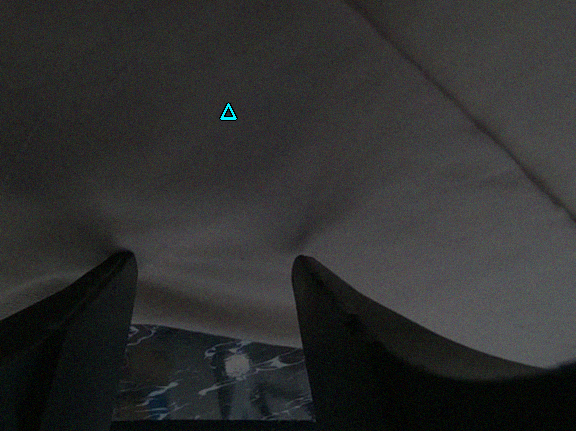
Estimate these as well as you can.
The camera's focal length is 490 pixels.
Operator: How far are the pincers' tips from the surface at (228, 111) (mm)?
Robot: Around 63 millimetres
